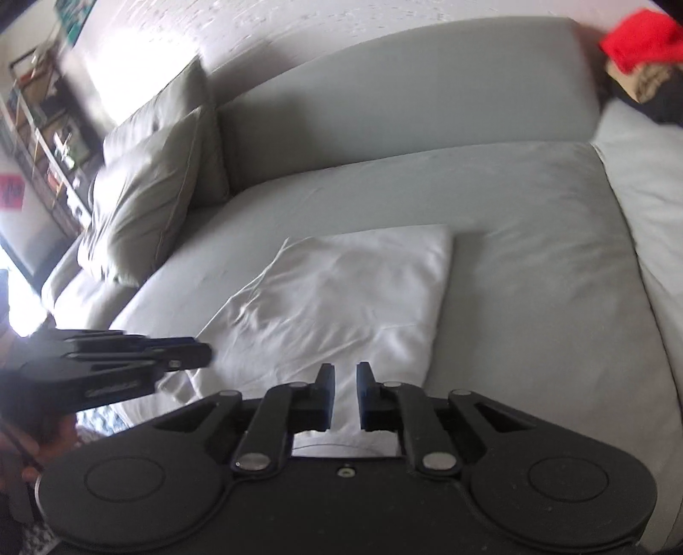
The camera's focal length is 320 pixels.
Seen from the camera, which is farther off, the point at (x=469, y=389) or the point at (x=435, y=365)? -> the point at (x=435, y=365)
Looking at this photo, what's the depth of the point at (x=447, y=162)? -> 446mm
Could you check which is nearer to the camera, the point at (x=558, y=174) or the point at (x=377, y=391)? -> the point at (x=377, y=391)
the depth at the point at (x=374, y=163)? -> 533mm
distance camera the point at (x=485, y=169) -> 395mm
